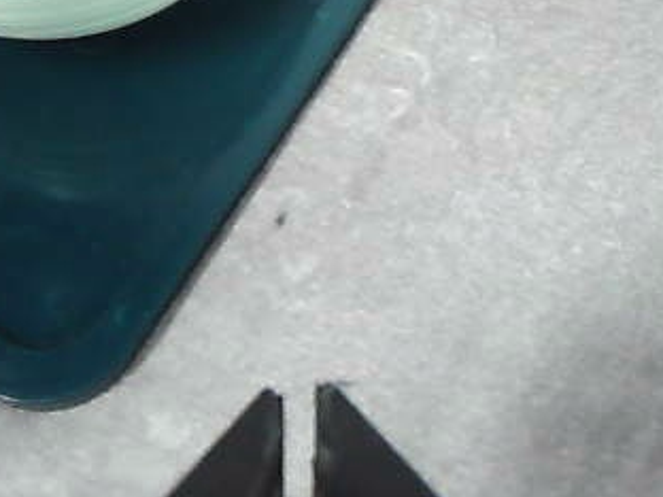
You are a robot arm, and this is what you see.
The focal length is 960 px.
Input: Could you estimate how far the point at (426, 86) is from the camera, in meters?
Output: 0.262 m
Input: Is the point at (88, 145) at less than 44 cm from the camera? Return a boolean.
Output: true
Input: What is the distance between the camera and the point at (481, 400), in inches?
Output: 9.2 in
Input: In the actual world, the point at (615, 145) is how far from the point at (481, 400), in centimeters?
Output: 7.8 cm
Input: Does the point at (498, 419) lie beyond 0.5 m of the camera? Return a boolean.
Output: false
